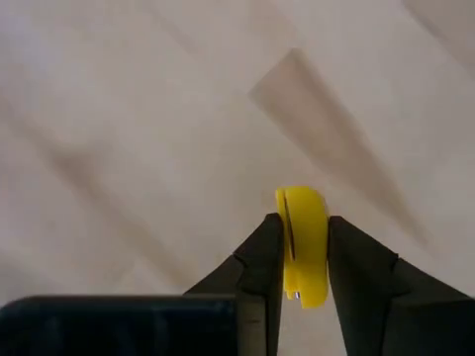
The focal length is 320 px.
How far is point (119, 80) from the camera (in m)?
0.152
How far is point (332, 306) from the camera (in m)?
0.157
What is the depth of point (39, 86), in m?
0.152
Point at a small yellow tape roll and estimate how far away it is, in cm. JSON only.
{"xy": [304, 222], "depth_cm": 10.1}
